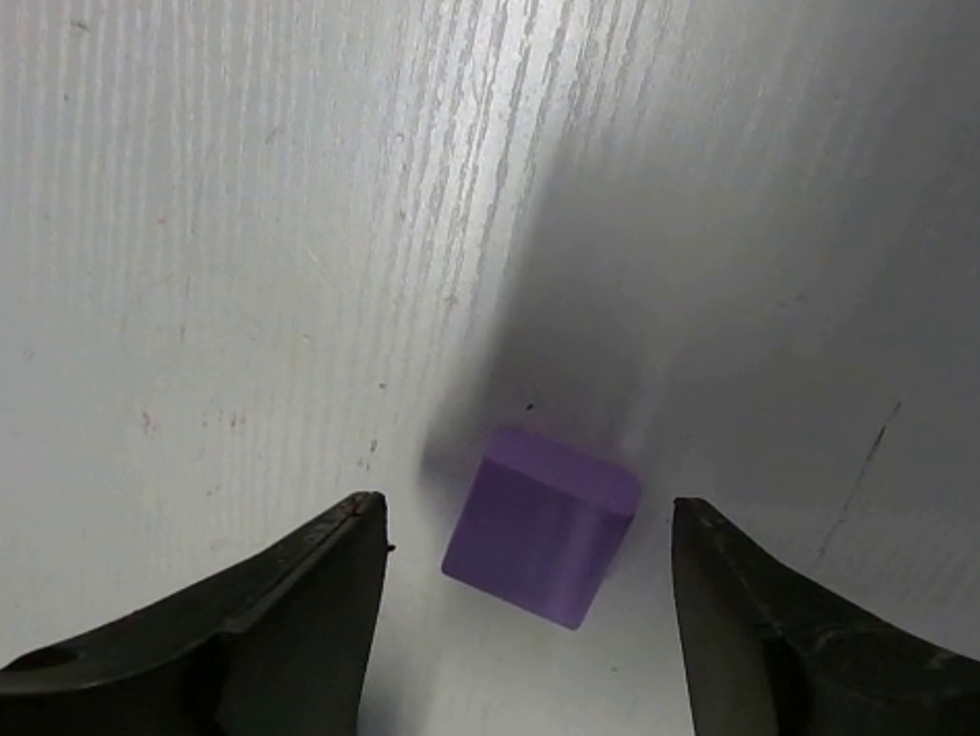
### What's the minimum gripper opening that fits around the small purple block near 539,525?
0.029 meters

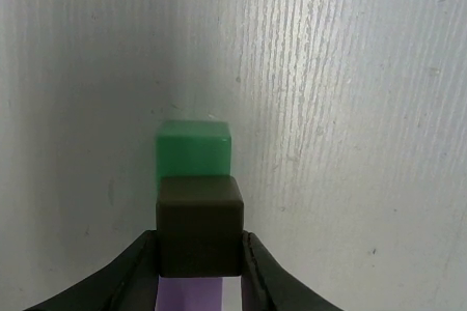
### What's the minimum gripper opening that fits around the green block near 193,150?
0.029 meters

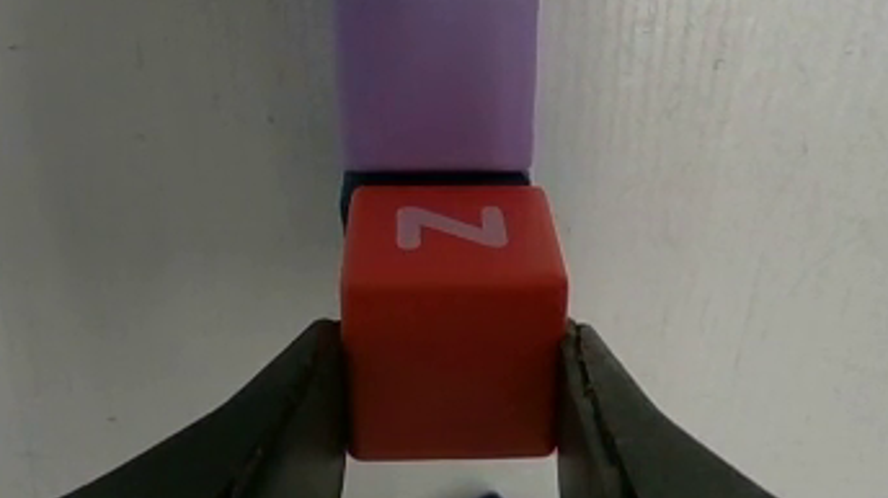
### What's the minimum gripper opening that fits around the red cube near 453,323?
0.029 meters

